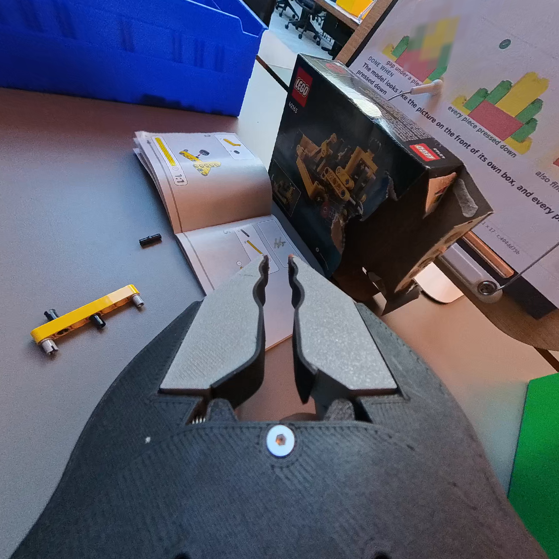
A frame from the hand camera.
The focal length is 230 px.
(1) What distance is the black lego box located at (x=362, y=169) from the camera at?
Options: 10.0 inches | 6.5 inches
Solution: 6.5 inches
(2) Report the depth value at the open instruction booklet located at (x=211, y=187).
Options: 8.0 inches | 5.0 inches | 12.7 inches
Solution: 8.0 inches
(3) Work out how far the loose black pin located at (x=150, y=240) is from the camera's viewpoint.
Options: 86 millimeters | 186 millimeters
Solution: 186 millimeters
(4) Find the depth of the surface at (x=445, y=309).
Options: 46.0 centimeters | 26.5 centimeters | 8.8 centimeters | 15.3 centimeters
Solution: 26.5 centimeters
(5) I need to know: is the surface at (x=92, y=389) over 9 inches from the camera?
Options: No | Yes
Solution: No
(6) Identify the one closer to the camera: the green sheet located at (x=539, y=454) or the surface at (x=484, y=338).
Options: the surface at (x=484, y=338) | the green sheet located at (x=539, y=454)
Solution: the green sheet located at (x=539, y=454)
